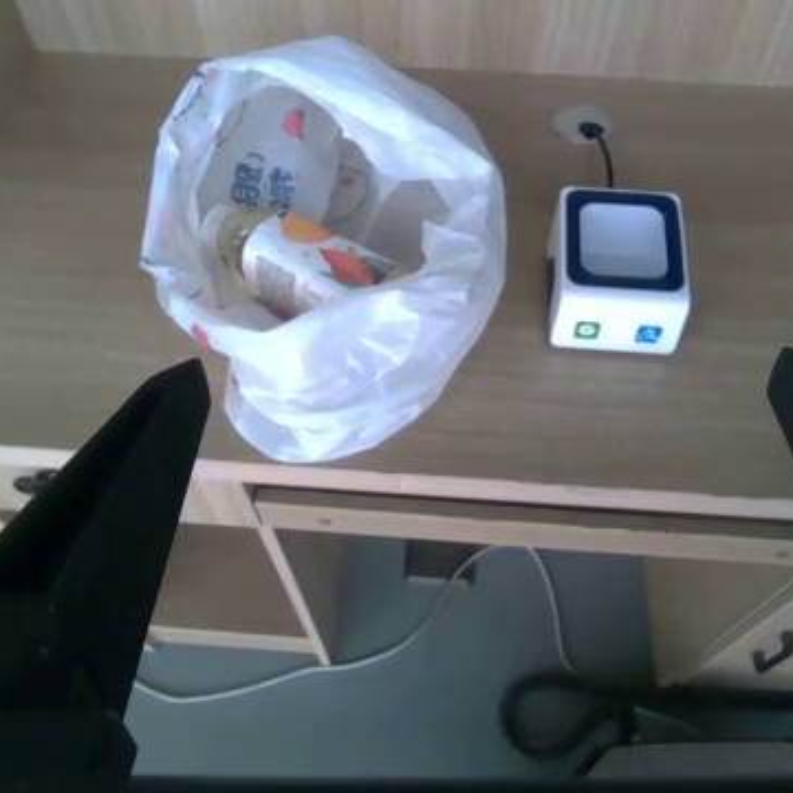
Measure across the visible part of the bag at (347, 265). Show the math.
Real size ≈ 28.2 cm
Edges: (224, 60), (431, 403)
Size in pixels = √((431 − 224)² + (403 − 60)²) = 401 px
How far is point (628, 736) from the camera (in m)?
1.066
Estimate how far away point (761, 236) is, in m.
0.631
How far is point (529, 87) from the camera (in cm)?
74.2
